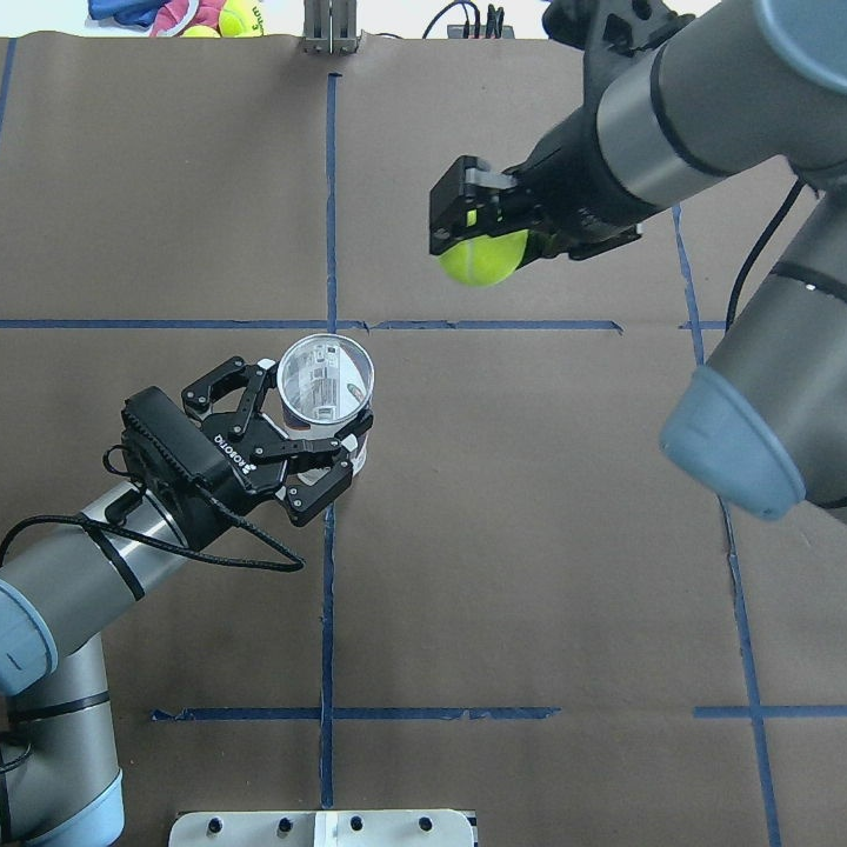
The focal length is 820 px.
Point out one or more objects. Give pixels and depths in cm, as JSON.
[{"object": "spare tennis balls on desk", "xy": [238, 18], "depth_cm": 111.0}, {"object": "blue cloth", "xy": [129, 14], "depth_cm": 117.9}, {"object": "pink cloth", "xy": [208, 12], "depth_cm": 115.4}, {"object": "aluminium frame post", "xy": [328, 25], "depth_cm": 99.1}]
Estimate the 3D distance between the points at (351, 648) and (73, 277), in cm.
50.6
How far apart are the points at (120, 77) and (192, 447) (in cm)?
69.1
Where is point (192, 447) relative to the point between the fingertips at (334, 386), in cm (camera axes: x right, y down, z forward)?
-8.8, 4.5, -14.6
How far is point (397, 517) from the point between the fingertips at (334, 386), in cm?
20.4
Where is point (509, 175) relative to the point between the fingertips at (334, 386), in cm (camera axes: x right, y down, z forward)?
11.2, -12.4, -16.0
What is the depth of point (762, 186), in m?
0.969
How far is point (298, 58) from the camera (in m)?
1.024
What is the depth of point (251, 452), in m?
0.621
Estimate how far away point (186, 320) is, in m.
0.896
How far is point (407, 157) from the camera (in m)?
0.979
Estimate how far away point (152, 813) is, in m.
0.726
